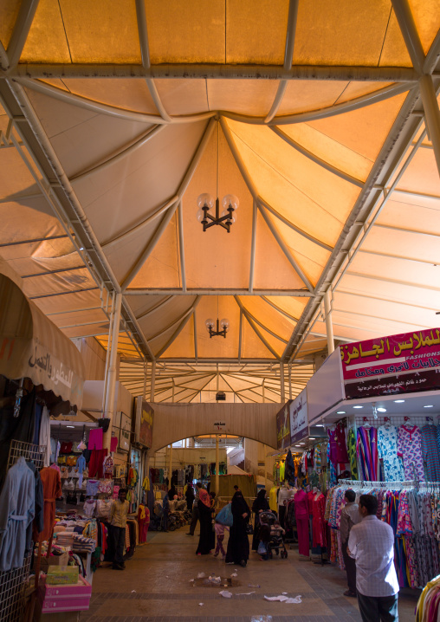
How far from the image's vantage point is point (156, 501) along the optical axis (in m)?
18.1

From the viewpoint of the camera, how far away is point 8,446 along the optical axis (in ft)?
16.5

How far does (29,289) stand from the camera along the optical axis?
1191 cm

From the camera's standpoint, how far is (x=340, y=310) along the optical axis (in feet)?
45.6

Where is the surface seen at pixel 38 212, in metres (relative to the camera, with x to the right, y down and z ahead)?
(-3.55, -1.92, 9.01)

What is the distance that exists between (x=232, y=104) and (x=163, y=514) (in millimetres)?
14515

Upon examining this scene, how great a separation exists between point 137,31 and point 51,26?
1.08 m

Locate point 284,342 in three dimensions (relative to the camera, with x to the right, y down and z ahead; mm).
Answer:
(2559, 1254, 18281)

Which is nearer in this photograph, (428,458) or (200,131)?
(428,458)

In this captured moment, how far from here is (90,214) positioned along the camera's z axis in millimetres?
9602

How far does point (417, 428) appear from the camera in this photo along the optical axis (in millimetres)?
8031

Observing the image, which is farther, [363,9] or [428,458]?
[428,458]

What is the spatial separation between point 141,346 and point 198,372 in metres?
4.63

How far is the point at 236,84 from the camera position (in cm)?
750

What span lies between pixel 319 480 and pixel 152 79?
387 inches

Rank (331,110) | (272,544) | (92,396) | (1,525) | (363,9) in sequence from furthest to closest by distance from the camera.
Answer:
(92,396), (272,544), (331,110), (363,9), (1,525)

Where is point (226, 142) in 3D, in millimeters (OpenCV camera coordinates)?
(143, -3714, 10164)

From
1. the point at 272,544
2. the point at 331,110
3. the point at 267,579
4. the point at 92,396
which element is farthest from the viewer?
the point at 92,396

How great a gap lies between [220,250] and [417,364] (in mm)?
6953

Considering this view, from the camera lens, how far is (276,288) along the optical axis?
13.5 m

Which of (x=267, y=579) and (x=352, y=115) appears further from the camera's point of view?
(x=267, y=579)

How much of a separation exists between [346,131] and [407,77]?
1.70 m

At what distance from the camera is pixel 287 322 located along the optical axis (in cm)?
1645
